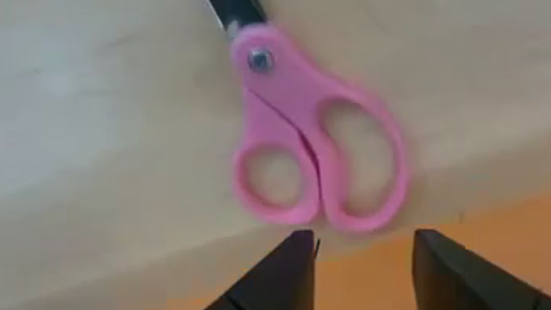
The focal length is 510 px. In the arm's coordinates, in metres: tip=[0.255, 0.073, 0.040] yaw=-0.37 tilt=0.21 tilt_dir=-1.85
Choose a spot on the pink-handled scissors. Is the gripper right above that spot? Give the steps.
Pink-handled scissors: pixel (290, 91)
Where the gripper would land: (349, 128)
Offset right in the image ≈ -0.017 m
Offset up in the image ≈ 0.014 m
Image right, in the arm's axes = (cos(yaw), sin(yaw)) = (cos(-0.37), sin(-0.37)) = (0.932, -0.362)
Image up, in the arm's axes = (-sin(yaw), cos(yaw)) = (0.362, 0.932)
Move = offset right × image right + offset up × image up = -0.017 × (0.932, -0.362) + 0.014 × (0.362, 0.932) = (-0.011, 0.019) m
Target = tip + move = (0.255, 0.073) + (-0.011, 0.019) = (0.244, 0.092) m
Length of the move = √((-0.011)² + 0.019²) = 0.022 m
Lined up (within 0.02 m)? 0.022 ≥ 0.02, so no
